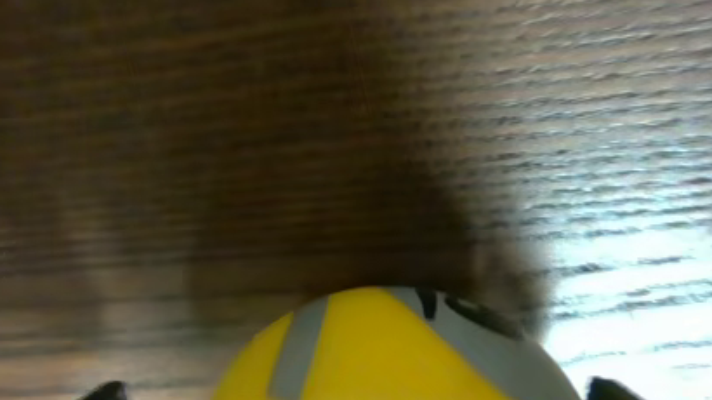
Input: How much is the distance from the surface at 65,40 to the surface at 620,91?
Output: Approximately 8.6 cm
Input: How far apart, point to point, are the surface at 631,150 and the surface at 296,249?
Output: Approximately 5.8 cm
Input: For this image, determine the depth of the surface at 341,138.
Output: Approximately 9.1 cm
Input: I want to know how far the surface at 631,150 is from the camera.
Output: Approximately 9.2 cm
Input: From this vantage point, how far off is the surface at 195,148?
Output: Approximately 9.1 cm
